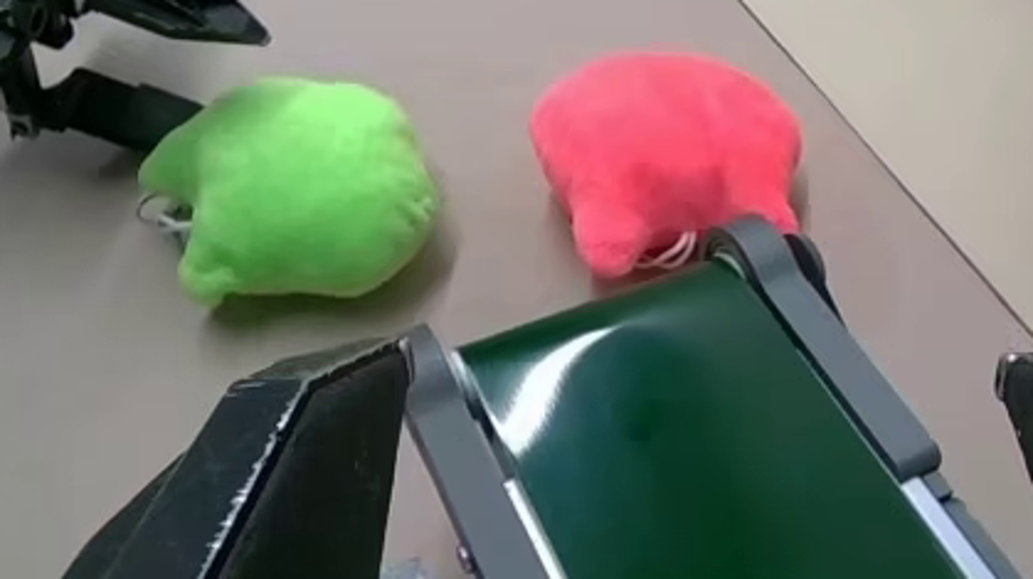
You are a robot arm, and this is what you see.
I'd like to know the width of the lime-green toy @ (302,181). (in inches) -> about 3.1 inches
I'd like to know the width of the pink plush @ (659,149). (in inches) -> about 3.6 inches
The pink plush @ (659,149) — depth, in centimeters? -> about 32.5 centimeters
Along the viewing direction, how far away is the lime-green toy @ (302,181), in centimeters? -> about 31.4 centimeters
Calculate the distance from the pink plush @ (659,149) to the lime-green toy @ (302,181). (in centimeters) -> about 11.7 centimeters
